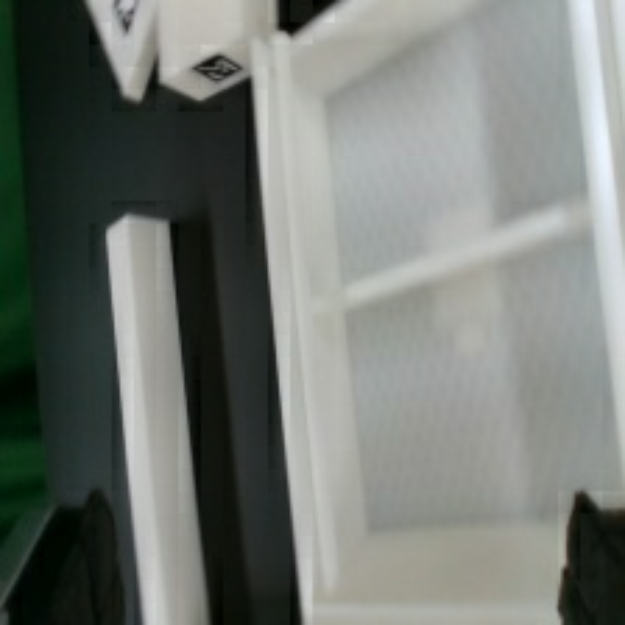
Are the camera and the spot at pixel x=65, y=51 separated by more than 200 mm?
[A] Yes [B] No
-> A
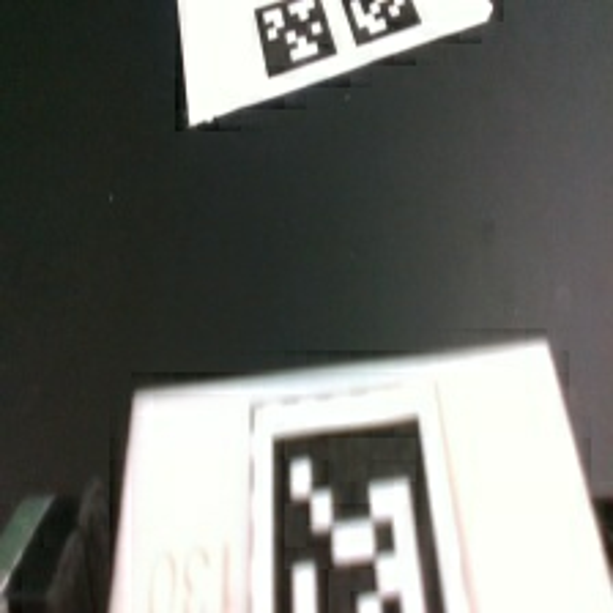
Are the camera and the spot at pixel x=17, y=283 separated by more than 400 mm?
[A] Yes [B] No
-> B
